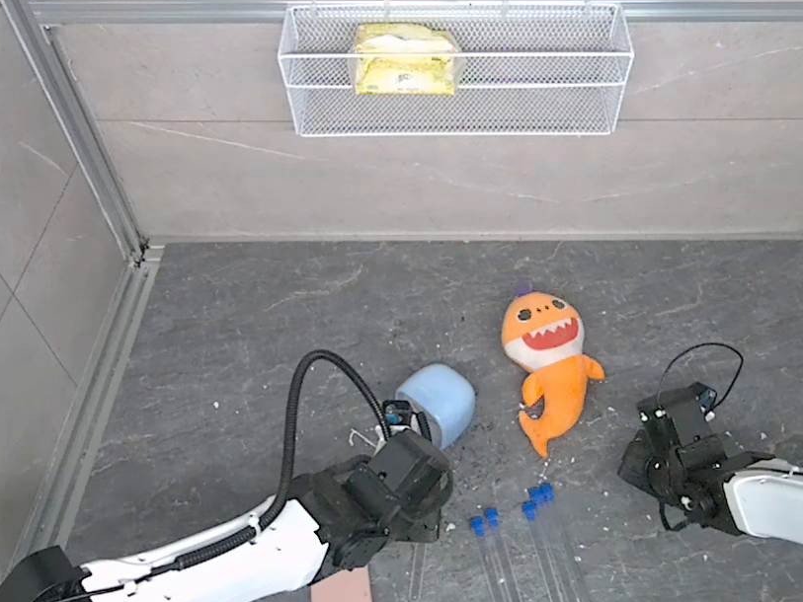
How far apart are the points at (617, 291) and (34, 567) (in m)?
0.92
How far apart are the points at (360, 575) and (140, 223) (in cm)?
73.9
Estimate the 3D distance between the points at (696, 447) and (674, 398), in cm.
5.5
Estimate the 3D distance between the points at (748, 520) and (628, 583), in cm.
26.6
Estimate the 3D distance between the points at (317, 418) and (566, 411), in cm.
34.8
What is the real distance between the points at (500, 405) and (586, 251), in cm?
34.4
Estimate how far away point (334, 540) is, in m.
0.58
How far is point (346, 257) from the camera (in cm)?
122.1
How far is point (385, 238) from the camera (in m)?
1.25
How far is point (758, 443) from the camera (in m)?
0.99
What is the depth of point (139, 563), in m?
0.48
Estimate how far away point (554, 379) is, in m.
1.00
